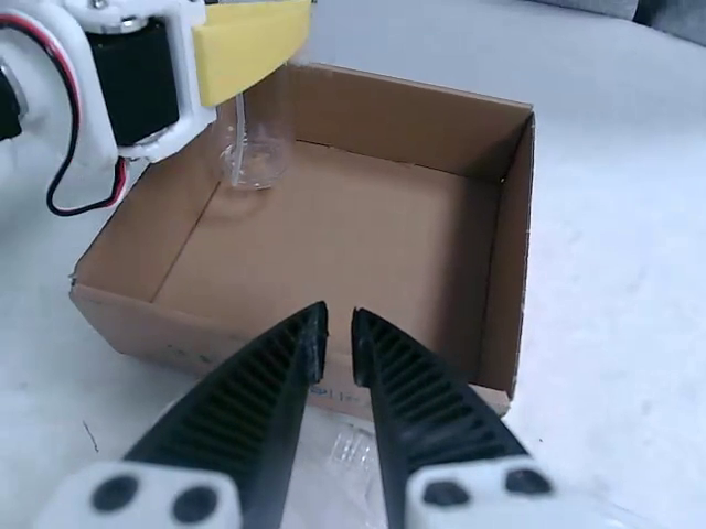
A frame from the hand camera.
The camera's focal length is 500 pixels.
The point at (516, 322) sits 18.5 cm from the camera.
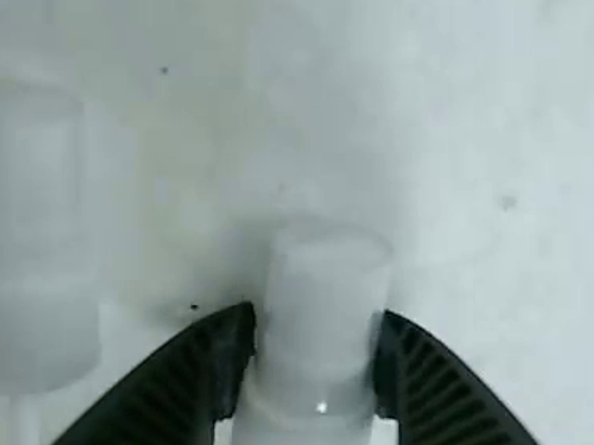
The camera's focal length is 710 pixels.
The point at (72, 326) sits 12.5 cm from the camera.
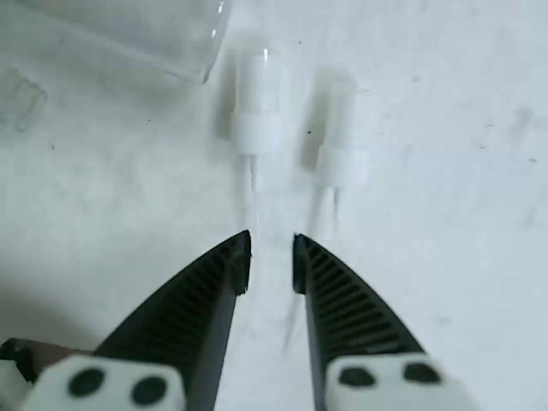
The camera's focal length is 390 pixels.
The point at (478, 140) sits 19.6 cm from the camera.
